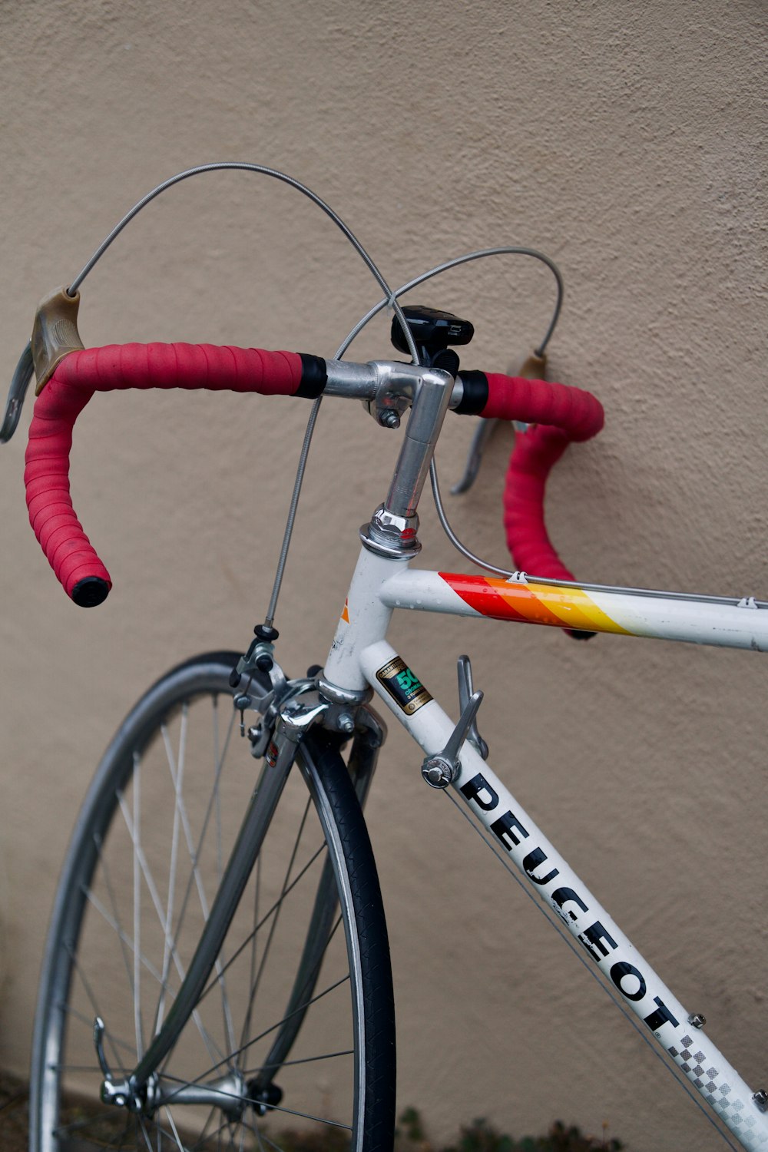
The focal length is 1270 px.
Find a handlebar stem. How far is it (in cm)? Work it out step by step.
Position in the image: (419, 439)
Edges: (399, 515), (436, 369)
Apparent size = sqrt((436 - 399)^2 + (515 - 369)^2) = 151 px
Physical size ≈ 8.6 cm
Depth = focal length * physical size / apparent size = 1270 * 8.6 / 151 = 72.3 cm
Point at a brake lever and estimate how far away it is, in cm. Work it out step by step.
Position in the image: (475, 455)
Edges: (457, 495), (493, 417)
Apparent size = sqrt((493 - 457)^2 + (495 - 417)^2) = 86 px
Physical size ≈ 6.5 cm
Depth = focal length * physical size / apparent size = 1270 * 6.5 / 86 = 96.0 cm
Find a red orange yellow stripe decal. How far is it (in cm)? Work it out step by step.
Position in the image: (532, 603)
Edges: (440, 575), (629, 633)
Apparent size = sqrt((629 - 440)^2 + (633 - 575)^2) = 198 px
Physical size ≈ 11.1 cm
Depth = focal length * physical size / apparent size = 1270 * 11.1 / 198 = 71.2 cm
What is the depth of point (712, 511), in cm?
91.8
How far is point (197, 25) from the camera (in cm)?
95.2
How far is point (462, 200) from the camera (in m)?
0.922
